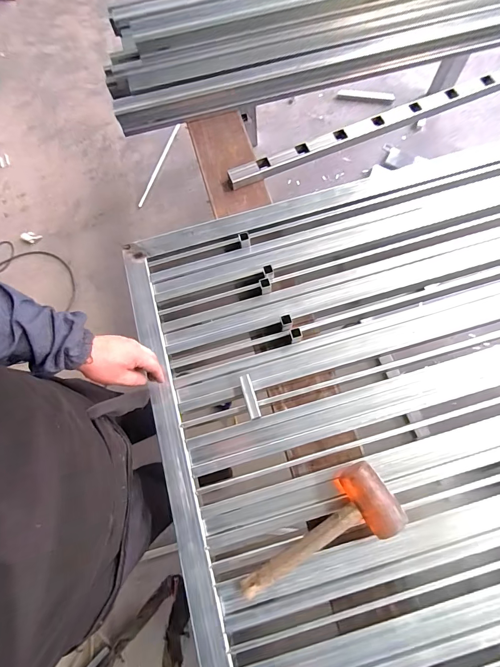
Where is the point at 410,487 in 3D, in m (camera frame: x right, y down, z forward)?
(0.286, 0.274, 0.611)

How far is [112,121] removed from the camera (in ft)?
6.71

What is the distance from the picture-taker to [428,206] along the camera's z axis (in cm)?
81.1

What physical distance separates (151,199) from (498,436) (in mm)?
1773

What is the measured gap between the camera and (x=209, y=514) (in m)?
0.61

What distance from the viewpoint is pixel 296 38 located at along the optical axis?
1.01m

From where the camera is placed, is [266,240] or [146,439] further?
[146,439]

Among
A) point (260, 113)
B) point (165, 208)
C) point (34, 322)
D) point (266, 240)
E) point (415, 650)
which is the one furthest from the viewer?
point (260, 113)

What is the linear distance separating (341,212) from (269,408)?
482mm

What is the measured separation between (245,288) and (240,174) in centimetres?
32.3

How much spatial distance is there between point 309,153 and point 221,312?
0.51 meters

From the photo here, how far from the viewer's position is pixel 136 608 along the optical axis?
121.4 centimetres

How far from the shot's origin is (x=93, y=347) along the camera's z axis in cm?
51.0

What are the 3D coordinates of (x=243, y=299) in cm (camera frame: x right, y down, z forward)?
(-1.3, -7.3, 73.6)

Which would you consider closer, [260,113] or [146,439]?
[146,439]

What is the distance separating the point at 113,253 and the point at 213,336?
1369 mm

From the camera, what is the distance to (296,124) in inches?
81.79

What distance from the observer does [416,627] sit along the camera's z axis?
0.55 metres

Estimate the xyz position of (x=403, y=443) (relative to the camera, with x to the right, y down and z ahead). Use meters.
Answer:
(0.284, 0.203, 0.633)

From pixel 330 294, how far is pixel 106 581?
2.022 ft

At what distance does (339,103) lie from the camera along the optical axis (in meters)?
2.12

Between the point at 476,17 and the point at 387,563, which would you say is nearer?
the point at 387,563

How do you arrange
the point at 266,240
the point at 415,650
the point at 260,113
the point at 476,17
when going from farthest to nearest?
the point at 260,113 → the point at 476,17 → the point at 266,240 → the point at 415,650
